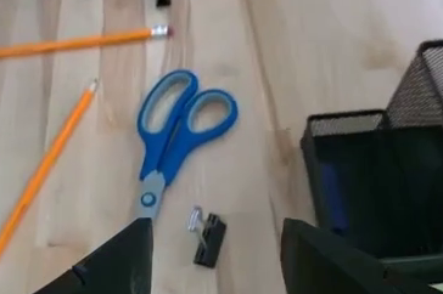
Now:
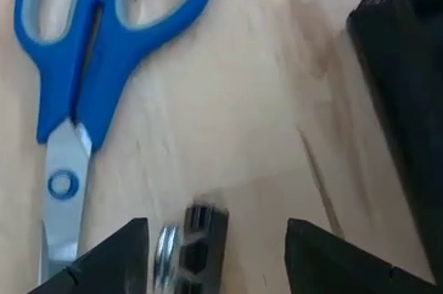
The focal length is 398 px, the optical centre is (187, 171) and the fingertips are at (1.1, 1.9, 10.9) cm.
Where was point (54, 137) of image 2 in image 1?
[147, 178]
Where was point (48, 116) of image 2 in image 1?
[146, 167]
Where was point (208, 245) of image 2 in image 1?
[212, 232]
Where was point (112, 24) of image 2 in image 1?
[184, 128]
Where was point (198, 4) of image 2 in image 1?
[228, 125]
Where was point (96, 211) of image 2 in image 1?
[163, 214]
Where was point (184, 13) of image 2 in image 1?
[220, 128]
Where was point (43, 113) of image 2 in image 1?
[144, 166]
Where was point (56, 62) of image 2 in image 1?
[155, 142]
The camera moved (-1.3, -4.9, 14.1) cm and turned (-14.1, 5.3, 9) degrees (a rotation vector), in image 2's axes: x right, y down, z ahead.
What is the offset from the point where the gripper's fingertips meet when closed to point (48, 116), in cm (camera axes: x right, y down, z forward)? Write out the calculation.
In image 1: (146, 167)
Lens distortion: small
With the camera's turn undone = (146, 167) rotated by (14.1, -5.3, -9) degrees = (98, 76)
Parallax in x = 98 - 48 = 50 px
Pixels from centre = 98 - 187 = -89 px
Depth = (focal length · move right - pixels from centre · move ahead) / parallax = (398 · (-1.3) - (-89) · 14.1) / 50 = (-517.4 - (-1254.9)) / 50 = 737.5 / 50 = 14.8 cm
Right of the camera = (x - centre x) · depth / focal length = (48 - 187) · 14.8 / 398 = -5.2 cm
Down from the camera = (y - centre y) · depth / focal length = (116 - 171) · 14.8 / 398 = -2.0 cm
From the fingertips = (right, down, depth) - fingertips = (-5.2, -2.0, 14.8) - (1.1, 1.9, 10.9) = (-6.3, -3.9, 3.9) cm
Between the fingers? no
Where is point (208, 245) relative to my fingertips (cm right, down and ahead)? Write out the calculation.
In image 1: (212, 232)
Lens distortion: small
With the camera's turn undone = (212, 232) rotated by (14.1, -5.3, -9) degrees = (177, 132)
Parallax in y = 132 - 245 = -113 px
Pixels from centre = 132 - 171 = -39 px
Depth = (focal length · move down - pixels from centre · move ahead) / parallax = (398 · (-4.9) - (-39) · 14.1) / (-113) = (-1950.2 - (-549.9)) / (-113) = -1400.3 / (-113) = 12.4 cm
Right of the camera = (x - centre x) · depth / focal length = (208 - 187) · 12.4 / 398 = 0.7 cm
Down from the camera = (y - centre y) · depth / focal length = (245 - 171) · 12.4 / 398 = 2.3 cm
From the fingertips = (right, down, depth) - fingertips = (0.7, 2.3, 12.4) - (1.1, 1.9, 10.9) = (-0.4, 0.4, 1.5) cm
Between the fingers? maybe
